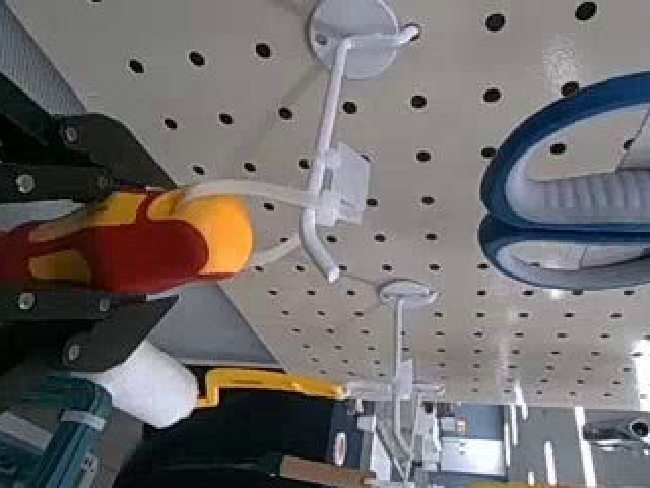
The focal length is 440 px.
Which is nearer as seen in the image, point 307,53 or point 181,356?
point 307,53

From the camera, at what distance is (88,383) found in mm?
221

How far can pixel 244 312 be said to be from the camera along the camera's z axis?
13.95 inches

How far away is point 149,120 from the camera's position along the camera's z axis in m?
0.214

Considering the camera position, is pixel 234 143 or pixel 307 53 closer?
pixel 307 53

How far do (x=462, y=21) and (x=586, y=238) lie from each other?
9.4cm

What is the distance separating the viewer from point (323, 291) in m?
0.310

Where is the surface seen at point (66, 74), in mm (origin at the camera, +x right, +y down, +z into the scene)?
(-113, -75, 202)

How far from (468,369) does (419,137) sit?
10.08 inches

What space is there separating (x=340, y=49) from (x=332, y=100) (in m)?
0.028

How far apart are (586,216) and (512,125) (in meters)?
0.099

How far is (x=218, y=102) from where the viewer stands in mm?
198

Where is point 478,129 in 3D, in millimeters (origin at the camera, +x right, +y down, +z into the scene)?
(65, -49, 183)

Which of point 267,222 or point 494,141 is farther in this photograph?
point 267,222

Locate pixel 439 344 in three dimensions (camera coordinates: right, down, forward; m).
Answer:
(0.092, 0.081, 0.346)

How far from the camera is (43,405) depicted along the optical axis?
0.230 metres

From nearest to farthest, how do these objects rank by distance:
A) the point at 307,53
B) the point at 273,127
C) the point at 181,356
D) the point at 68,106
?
the point at 307,53 → the point at 273,127 → the point at 68,106 → the point at 181,356

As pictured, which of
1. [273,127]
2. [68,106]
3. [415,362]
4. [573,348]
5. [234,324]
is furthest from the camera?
[234,324]

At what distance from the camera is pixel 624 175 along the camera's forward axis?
0.301 feet

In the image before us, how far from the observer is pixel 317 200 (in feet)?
0.376

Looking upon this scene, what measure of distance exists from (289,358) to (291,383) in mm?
146

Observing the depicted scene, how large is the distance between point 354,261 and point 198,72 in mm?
139

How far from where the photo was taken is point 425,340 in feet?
1.127
